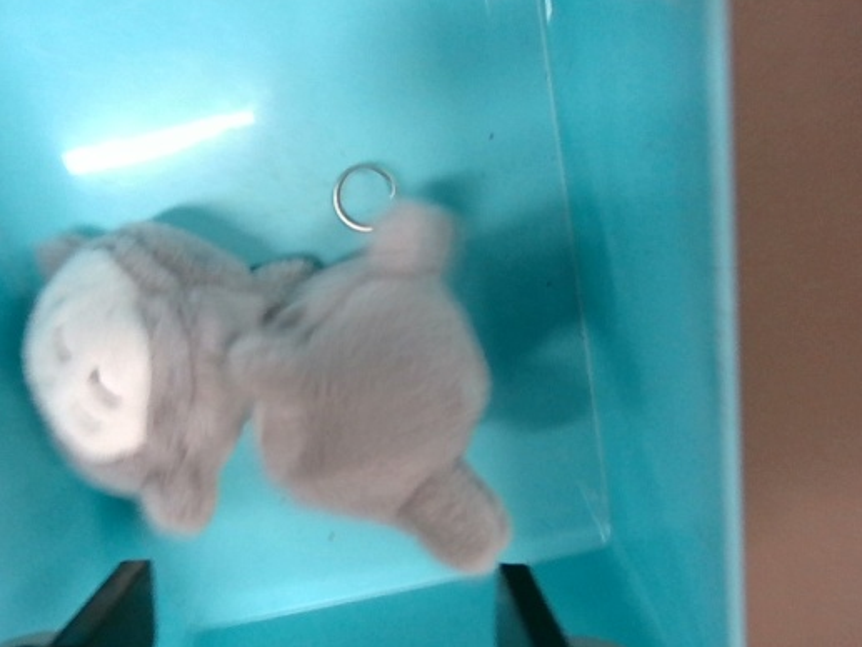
> Could you work out how far sideways the hand must move to line up with the grey plush toy at x=269, y=389?
0.019 m to the left
> Along the approach axis only, how far from the fingertips to the grey plush toy at x=269, y=389?
about 0.035 m
